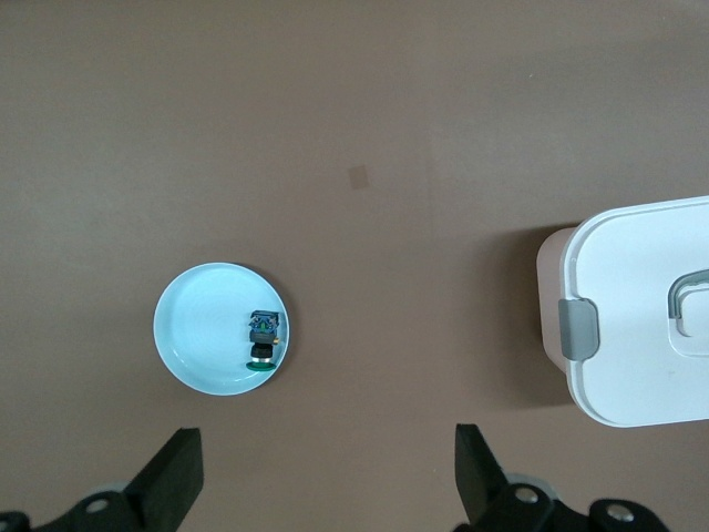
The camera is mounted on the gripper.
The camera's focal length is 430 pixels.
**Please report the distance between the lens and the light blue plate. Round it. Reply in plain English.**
Depth: 0.60m.

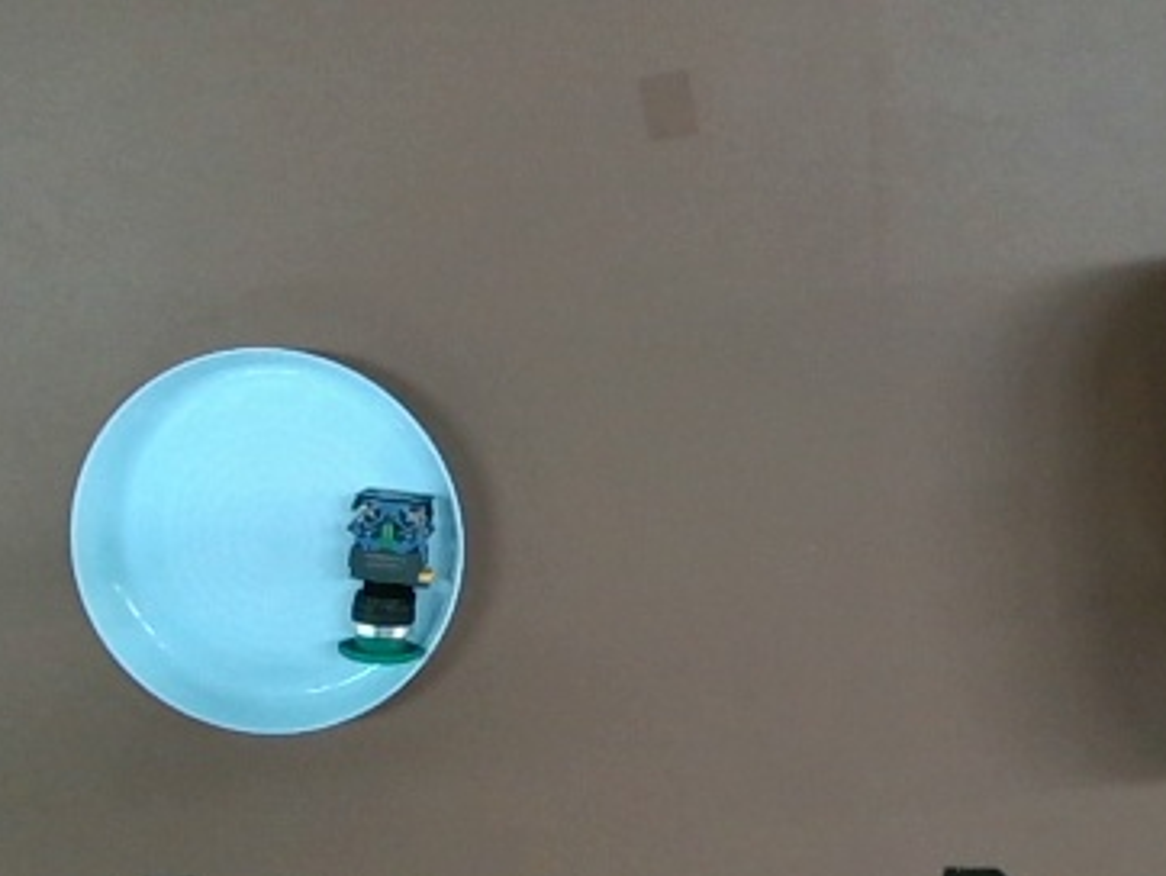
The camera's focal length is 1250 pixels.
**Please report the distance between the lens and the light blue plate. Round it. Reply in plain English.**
Depth: 0.60m.

